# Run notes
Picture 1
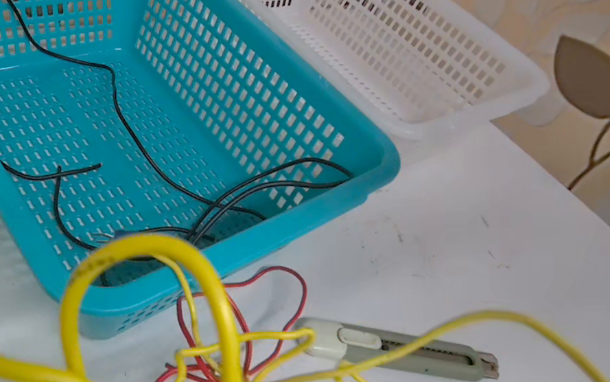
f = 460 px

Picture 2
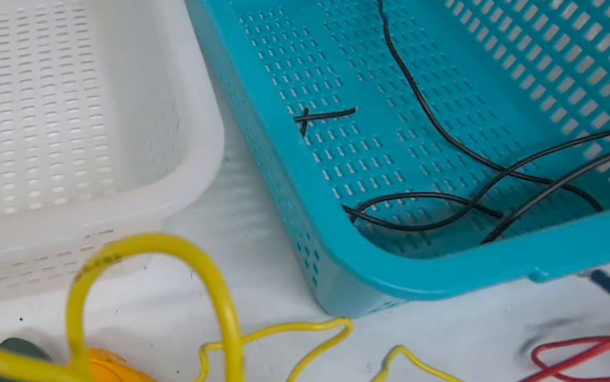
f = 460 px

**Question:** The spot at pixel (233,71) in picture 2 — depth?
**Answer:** The spot at pixel (233,71) in picture 2 sits about 21.5 centimeters away.

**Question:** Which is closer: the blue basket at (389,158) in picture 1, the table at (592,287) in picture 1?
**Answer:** The nearer one is the blue basket.

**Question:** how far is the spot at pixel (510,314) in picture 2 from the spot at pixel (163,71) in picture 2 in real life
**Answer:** About 22.5 centimeters.

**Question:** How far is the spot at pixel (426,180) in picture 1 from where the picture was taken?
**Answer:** Roughly 55.2 centimeters from the viewpoint.

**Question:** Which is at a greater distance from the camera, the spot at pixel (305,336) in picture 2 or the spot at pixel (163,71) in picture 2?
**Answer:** The spot at pixel (305,336) in picture 2 is the farther one.

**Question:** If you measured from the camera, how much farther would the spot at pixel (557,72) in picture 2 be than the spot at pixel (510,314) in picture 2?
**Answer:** My estimate is 8.1 centimeters.

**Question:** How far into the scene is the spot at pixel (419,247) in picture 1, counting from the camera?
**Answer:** Looks like 47.0 centimeters.

